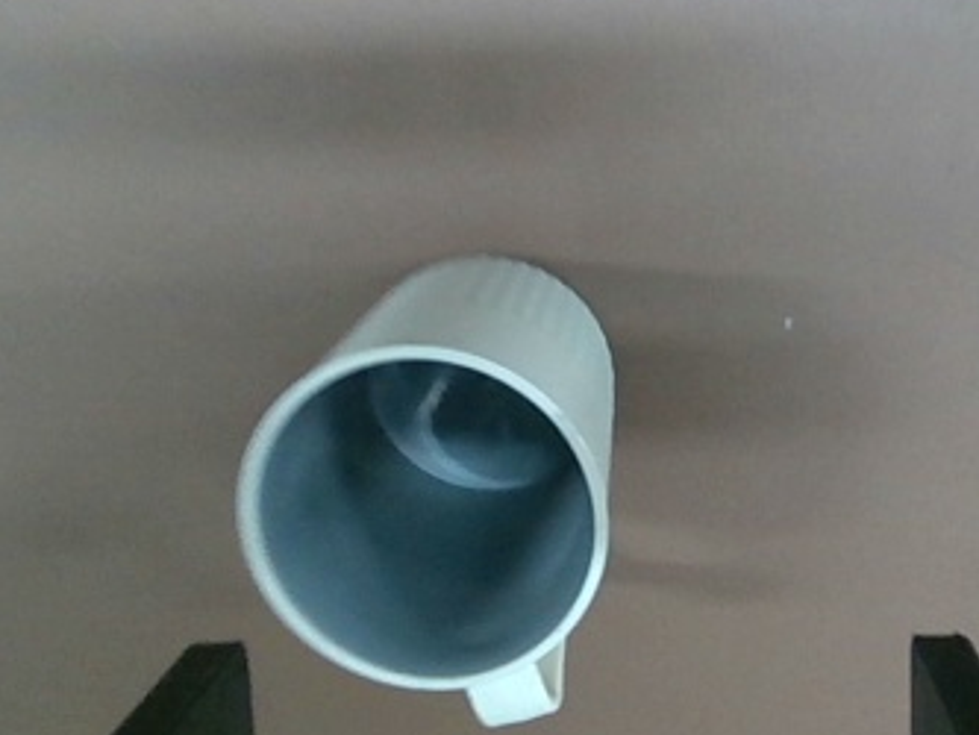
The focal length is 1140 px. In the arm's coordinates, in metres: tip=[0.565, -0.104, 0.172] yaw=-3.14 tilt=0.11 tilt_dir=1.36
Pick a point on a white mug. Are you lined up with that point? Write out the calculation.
White mug: pixel (427, 471)
Spot straight below the gripper: (631, 314)
Error right in the image ≈ -0.061 m
Error up in the image ≈ -0.047 m
Image right, in the arm's axes = (cos(yaw), sin(yaw)) = (cos(-3.14), sin(-3.14)) = (-1.000, -0.002)
Image up, in the arm's axes = (-sin(yaw), cos(yaw)) = (0.002, -1.000)
Move = error right × image right + error up × image up = -0.061 × (-1.000, -0.002) + (-0.047) × (0.002, -1.000) = (0.061, 0.047) m
Target = tip + move = (0.565, -0.104) + (0.061, 0.047) = (0.626, -0.057) m
Distance to move = √(0.061² + 0.047²) = 0.077 m
Lined up (within 0.02 m)? 0.077 ≥ 0.02, so no
